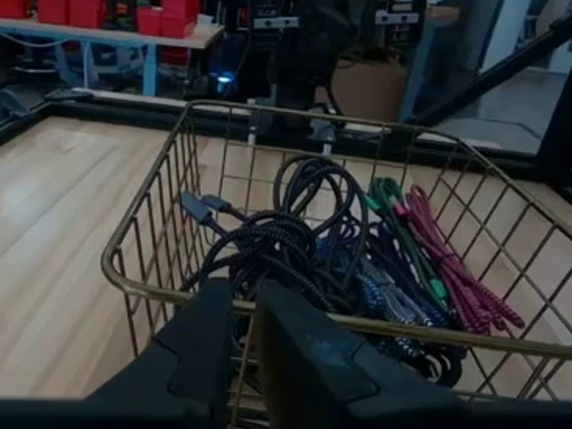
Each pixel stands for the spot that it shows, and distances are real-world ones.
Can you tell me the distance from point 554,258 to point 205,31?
7.135ft

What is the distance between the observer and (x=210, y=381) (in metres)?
0.063

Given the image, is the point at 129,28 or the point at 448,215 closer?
the point at 448,215

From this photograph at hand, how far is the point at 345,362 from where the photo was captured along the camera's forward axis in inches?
2.78

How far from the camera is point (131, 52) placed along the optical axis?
3405mm

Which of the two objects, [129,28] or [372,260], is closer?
[372,260]

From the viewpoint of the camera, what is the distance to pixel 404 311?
1.032 ft

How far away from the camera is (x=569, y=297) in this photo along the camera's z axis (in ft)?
1.597

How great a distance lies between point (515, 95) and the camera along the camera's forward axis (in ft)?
13.789

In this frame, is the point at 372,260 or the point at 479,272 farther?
the point at 479,272

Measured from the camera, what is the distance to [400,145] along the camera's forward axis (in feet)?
2.493

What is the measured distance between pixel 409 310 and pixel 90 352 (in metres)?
0.201

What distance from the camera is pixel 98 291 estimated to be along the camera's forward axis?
1.200 feet

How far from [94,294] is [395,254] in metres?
0.222

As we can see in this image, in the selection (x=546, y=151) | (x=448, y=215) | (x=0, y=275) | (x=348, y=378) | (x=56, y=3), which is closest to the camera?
(x=348, y=378)

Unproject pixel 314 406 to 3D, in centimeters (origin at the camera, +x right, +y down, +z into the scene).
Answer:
(0.4, 2.7, 7.2)

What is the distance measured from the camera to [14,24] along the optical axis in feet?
6.854

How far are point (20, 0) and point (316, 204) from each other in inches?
86.35

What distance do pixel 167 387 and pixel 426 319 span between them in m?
0.275

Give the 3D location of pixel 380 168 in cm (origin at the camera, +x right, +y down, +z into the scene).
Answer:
(12.6, -6.3, 72.3)

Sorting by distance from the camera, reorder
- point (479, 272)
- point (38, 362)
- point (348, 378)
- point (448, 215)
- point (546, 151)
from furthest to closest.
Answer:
point (546, 151) > point (448, 215) > point (479, 272) > point (38, 362) > point (348, 378)

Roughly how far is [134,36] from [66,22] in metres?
0.321

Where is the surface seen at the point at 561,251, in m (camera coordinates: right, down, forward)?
(0.283, 0.038, 0.572)
